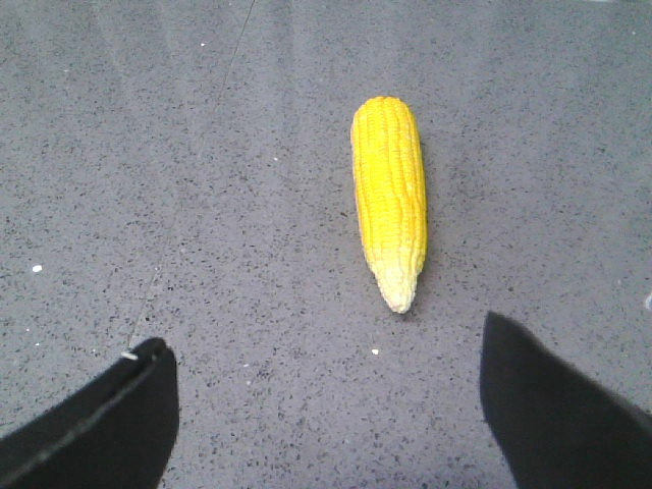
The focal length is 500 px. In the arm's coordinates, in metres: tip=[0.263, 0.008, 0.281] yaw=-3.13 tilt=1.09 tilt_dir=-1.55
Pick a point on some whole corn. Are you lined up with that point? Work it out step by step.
Whole corn: pixel (389, 195)
Spot straight below the gripper: below the picture
Gap right in the picture: about 0.037 m
Gap up in the picture: about 0.183 m
Picture right, in the arm's axes = (cos(yaw), sin(yaw)) = (cos(-3.13), sin(-3.13)) = (-1.000, -0.012)
Picture up, in the arm's axes = (-sin(yaw), cos(yaw)) = (0.012, -1.000)
Move = gap right * picture right + gap up * picture up = 0.037 * (-1.000, -0.012) + 0.183 * (0.012, -1.000) = (-0.035, -0.183) m
New position = tip + move = (0.263, 0.008) + (-0.035, -0.183) = (0.228, -0.175) m
Distance to move = sqrt((-0.035)^2 + (-0.183)^2) = 0.186 m
Lined up (within 0.02 m)? 0.186 >= 0.02, so no
